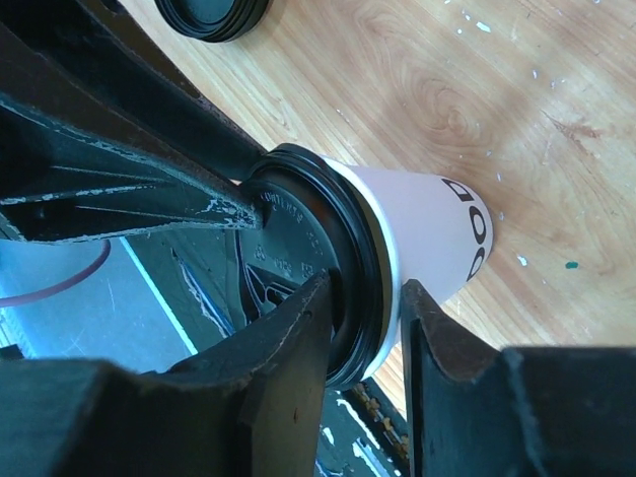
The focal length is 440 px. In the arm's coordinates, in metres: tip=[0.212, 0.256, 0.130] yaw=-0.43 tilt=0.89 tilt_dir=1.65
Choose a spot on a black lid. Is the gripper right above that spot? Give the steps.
Black lid: pixel (209, 15)
Spot straight below the gripper: (365, 283)
Offset right in the image ≈ -0.194 m
Offset up in the image ≈ 0.151 m
Image right, in the arm's axes = (cos(yaw), sin(yaw)) = (cos(-0.43), sin(-0.43)) = (0.909, -0.417)
Image up, in the arm's axes = (-sin(yaw), cos(yaw)) = (0.417, 0.909)
Move = offset right · image right + offset up · image up = -0.194 · (0.909, -0.417) + 0.151 · (0.417, 0.909) = (-0.113, 0.218) m
Target = tip + move = (0.212, 0.256) + (-0.113, 0.218) = (0.099, 0.474) m
Length of the move = √((-0.113)² + 0.218²) = 0.246 m
Lined up (within 0.02 m)? 0.246 ≥ 0.02, so no
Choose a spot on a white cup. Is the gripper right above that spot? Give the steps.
White cup: pixel (430, 220)
Spot straight below the gripper: (365, 283)
Offset right in the image ≈ 0.006 m
Offset up in the image ≈ 0.018 m
Image right, in the arm's axes = (cos(yaw), sin(yaw)) = (cos(-0.43), sin(-0.43)) = (0.909, -0.417)
Image up, in the arm's axes = (-sin(yaw), cos(yaw)) = (0.417, 0.909)
Move = offset right · image right + offset up · image up = 0.006 · (0.909, -0.417) + 0.018 · (0.417, 0.909) = (0.013, 0.014) m
Target = tip + move = (0.212, 0.256) + (0.013, 0.014) = (0.225, 0.270) m
Length of the move = √(0.013² + 0.014²) = 0.019 m
Lined up (within 0.02 m)? 0.019 < 0.02, so yes
